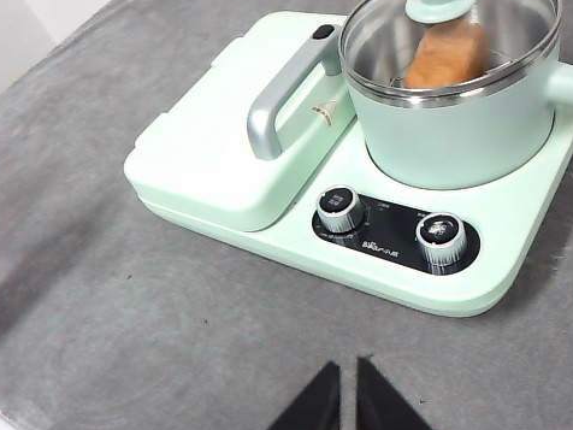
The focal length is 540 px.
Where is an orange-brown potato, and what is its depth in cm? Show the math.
Location: (452, 52)
Endpoints: (415, 58), (487, 46)
Apparent span = √((487 - 415)² + (58 - 46)²) = 73 px
True span ≈ 5.3 cm
Distance from the camera = focal length · true span / apparent span = 540 · 5.3 / 73 = 39.2 cm
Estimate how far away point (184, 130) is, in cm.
49.0
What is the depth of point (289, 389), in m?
0.41
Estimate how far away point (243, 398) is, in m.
0.41
